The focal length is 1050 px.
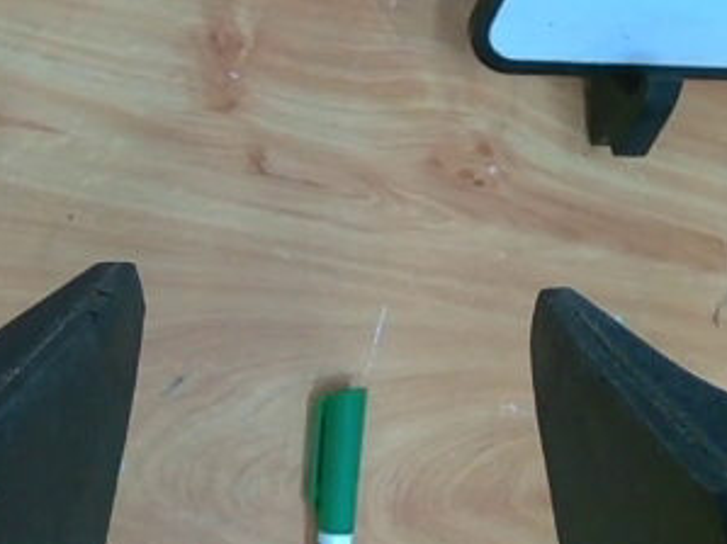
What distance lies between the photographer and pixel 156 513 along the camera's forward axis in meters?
0.299

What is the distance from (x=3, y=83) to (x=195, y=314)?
0.084 meters

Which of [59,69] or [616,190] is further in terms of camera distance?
[616,190]

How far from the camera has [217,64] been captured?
0.306 metres

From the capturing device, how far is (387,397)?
329 millimetres

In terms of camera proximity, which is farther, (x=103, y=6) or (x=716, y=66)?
(x=716, y=66)

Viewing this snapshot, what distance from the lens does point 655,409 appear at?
0.097 m

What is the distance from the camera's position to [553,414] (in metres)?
0.133

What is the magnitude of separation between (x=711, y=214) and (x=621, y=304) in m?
0.052

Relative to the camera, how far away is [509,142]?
34.8 cm

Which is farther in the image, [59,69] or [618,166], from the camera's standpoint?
[618,166]

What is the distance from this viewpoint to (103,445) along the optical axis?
131 mm

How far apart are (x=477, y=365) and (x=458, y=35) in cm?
10.7

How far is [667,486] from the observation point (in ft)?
0.292

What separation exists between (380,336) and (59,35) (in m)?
0.131

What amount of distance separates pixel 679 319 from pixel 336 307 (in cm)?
13.1

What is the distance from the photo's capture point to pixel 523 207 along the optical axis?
350 millimetres

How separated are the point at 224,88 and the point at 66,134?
0.159ft

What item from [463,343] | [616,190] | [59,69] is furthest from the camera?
[616,190]

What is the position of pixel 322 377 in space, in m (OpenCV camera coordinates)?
(-0.013, 0.031, 0.320)

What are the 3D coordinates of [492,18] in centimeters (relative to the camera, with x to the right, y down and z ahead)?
(3.7, -7.4, 30.0)

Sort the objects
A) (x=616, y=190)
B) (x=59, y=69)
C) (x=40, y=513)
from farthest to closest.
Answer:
(x=616, y=190), (x=59, y=69), (x=40, y=513)

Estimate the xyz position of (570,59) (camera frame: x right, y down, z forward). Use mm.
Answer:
(65, -67, 326)
